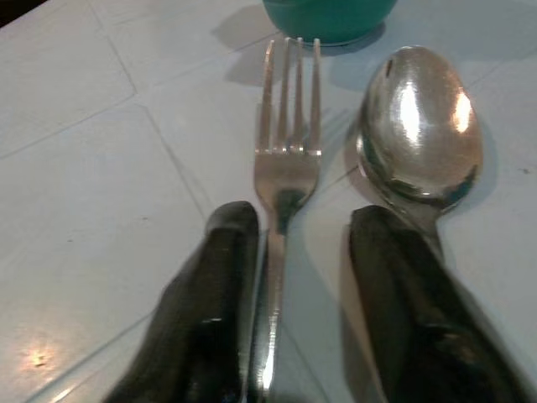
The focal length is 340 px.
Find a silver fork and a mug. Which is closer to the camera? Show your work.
Silver fork: at (288, 159), depth ≈ 12.1 cm
Mug: at (336, 21), depth ≈ 15.5 cm
Compare the depths: 12.1 < 15.5
Closer: silver fork
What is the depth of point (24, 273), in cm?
10.4
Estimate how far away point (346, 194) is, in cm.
11.2
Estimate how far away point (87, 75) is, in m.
0.180
